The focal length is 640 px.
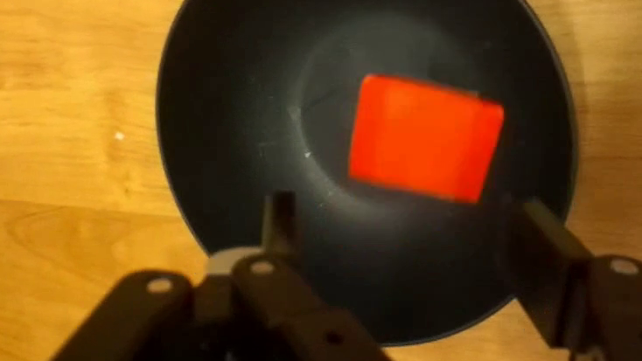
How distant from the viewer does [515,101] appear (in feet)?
0.889

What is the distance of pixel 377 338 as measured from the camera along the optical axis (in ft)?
0.906

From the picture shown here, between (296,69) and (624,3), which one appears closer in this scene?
(624,3)

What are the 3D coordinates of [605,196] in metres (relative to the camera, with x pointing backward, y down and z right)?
(-0.279, 0.007, 0.121)

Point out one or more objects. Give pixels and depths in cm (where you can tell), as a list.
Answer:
- orange block (424, 138)
- bowl (234, 86): 31.4 cm

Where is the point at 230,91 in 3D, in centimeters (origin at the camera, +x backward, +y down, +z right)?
(-31.3, -4.4, -4.5)

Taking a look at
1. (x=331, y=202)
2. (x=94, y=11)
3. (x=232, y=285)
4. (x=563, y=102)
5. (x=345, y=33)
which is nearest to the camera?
(x=232, y=285)

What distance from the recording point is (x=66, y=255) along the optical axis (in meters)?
0.448

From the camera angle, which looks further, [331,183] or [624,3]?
[331,183]

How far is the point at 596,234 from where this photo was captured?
11.26 inches

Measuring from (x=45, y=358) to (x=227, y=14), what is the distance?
0.353 meters

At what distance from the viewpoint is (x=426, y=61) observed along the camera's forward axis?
0.962 feet

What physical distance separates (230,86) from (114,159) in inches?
4.99

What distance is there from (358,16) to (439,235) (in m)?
0.109

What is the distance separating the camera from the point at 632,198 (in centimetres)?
27.5

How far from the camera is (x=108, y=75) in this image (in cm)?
37.9

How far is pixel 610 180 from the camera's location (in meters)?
0.276

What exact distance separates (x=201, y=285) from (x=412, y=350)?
0.248 m
